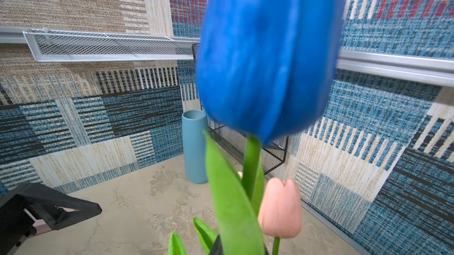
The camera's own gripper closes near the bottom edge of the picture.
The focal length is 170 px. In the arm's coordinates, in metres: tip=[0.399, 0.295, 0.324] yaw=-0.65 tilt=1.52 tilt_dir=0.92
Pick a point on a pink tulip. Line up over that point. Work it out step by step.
Pink tulip: at (279, 208)
Going straight down, the gripper lands at: (237, 245)
Offset right in the image ≈ 0.032 m
Offset up in the image ≈ 0.029 m
Image right, in the arm's axes = (cos(yaw), sin(yaw)) = (cos(-0.65), sin(-0.65)) = (0.796, -0.605)
Image up, in the arm's axes = (-sin(yaw), cos(yaw)) = (0.605, 0.796)
Move = offset right × image right + offset up × image up = 0.032 × (0.796, -0.605) + 0.029 × (0.605, 0.796) = (0.043, 0.004) m
Goal = tip + move = (0.399, 0.295) + (0.043, 0.004) = (0.442, 0.299) m
Distance to move = √(0.043² + 0.004²) = 0.043 m
Lined up before moving (within 0.02 m)? 0.043 ≥ 0.02, so no
